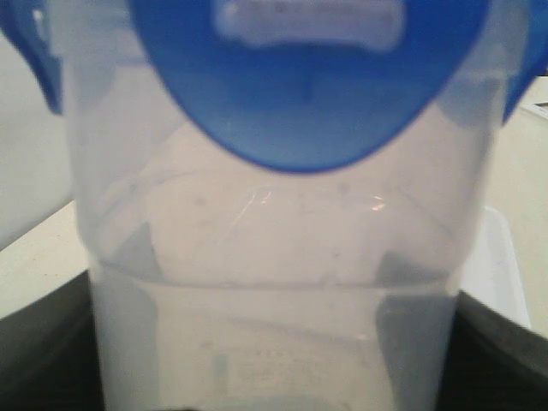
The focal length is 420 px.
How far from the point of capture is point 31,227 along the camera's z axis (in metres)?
0.473

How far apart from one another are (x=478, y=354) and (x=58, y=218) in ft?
1.596

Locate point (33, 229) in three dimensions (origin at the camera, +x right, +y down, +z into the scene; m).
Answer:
(-0.259, 0.047, 0.462)

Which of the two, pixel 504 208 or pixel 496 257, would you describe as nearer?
pixel 496 257

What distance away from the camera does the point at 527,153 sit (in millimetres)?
519

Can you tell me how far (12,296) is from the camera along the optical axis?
0.365 metres

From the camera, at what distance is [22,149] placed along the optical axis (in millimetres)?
454

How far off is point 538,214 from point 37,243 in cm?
49.6

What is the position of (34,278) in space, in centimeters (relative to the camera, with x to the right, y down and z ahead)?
(-21.5, 8.3, 38.5)

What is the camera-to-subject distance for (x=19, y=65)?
1.453ft

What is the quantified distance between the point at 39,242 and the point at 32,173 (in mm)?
82

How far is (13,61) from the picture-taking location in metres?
0.436

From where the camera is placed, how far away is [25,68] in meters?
0.450

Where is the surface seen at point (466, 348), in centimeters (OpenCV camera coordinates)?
(3.8, 3.1, 8.3)

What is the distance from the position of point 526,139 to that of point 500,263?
285 mm

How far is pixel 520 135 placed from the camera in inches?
22.31

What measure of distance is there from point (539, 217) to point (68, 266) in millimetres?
443

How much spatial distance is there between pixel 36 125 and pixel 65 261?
6.48 inches

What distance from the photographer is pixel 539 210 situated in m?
0.410
